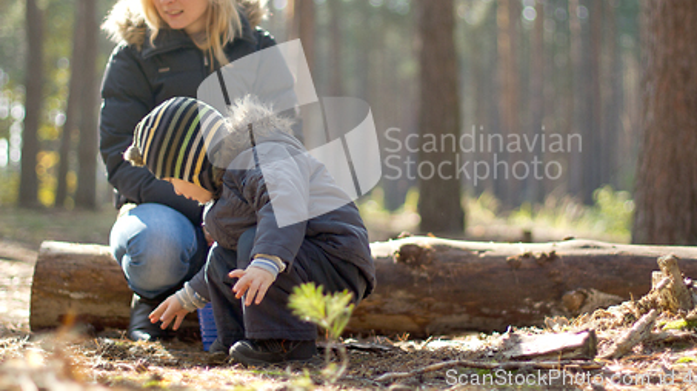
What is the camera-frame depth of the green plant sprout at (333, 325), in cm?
153.3
